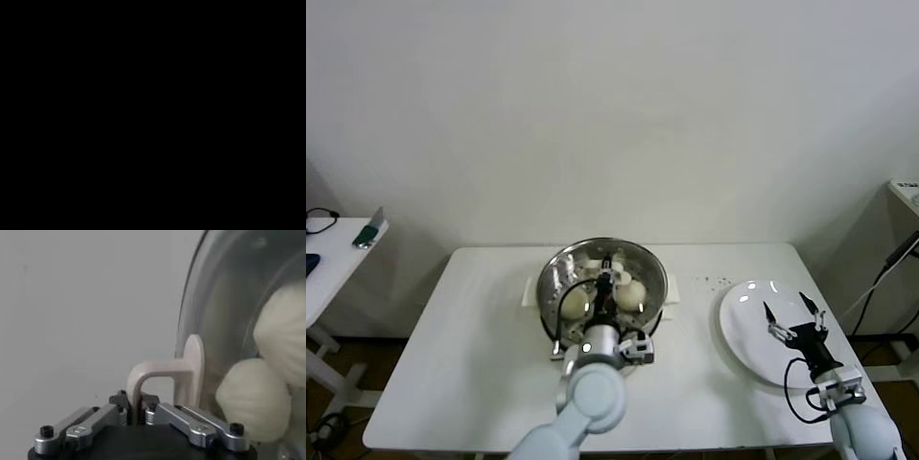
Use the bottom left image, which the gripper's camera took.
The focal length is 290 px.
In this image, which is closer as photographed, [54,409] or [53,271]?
[53,271]

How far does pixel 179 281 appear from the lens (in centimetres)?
52.3

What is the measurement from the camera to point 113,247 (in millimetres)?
496

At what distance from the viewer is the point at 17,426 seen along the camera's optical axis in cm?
52.0

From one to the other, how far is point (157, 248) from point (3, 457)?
19.09 inches

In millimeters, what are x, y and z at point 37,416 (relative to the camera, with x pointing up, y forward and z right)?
(-135, 522, -217)

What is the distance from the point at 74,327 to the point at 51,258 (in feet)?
0.42

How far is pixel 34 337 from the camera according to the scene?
0.50 m

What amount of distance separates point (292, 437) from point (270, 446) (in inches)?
1.30

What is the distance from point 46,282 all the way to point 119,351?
179 mm

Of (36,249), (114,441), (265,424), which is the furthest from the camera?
(36,249)

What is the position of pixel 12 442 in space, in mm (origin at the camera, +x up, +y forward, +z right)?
(-184, 523, -267)

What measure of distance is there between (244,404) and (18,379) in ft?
1.33

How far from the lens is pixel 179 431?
7.03 inches

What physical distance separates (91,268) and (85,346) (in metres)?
0.14

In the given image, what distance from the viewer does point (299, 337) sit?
0.653ft

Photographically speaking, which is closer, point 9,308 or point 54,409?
point 9,308

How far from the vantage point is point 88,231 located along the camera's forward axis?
48.4cm

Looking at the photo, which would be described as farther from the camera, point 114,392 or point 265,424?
point 114,392

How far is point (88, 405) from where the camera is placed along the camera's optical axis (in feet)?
1.75

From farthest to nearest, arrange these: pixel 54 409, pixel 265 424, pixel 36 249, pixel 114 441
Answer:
pixel 54 409
pixel 36 249
pixel 265 424
pixel 114 441

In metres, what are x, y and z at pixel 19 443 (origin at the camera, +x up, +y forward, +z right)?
(-0.188, 0.525, -0.254)

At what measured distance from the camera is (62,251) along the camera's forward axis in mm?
483
